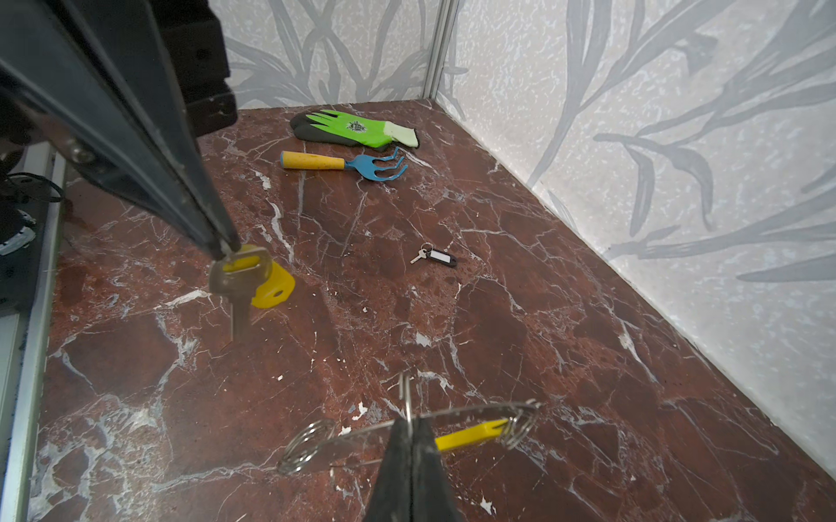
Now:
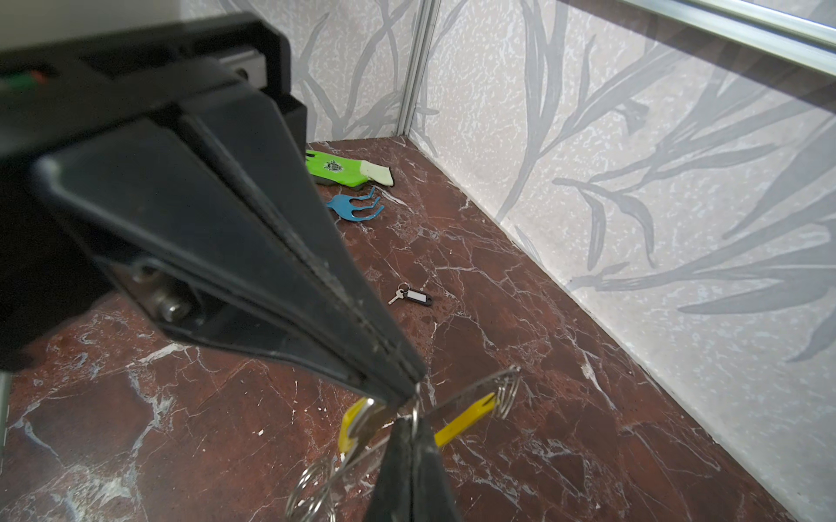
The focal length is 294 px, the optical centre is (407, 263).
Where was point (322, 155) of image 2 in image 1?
[345, 116]
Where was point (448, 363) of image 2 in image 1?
[472, 323]
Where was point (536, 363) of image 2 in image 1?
[568, 330]
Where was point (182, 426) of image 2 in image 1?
[205, 367]
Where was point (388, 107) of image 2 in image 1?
[414, 68]
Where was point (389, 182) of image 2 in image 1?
[414, 143]
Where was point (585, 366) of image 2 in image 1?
[623, 335]
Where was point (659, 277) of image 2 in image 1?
[716, 241]
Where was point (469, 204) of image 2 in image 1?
[498, 167]
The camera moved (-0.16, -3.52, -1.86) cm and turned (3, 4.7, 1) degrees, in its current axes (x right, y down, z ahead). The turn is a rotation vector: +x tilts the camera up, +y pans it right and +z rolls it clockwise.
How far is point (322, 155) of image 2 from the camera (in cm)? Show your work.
Same point in image 1: (345, 116)
Lens distortion: small, but non-square pixels can throw off triangulation
Depth by eye ≈ 62.6 cm
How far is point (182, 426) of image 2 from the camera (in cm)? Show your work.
Same point in image 1: (205, 367)
Lens distortion: small, but non-square pixels can throw off triangulation
Depth by eye ≈ 28.8 cm
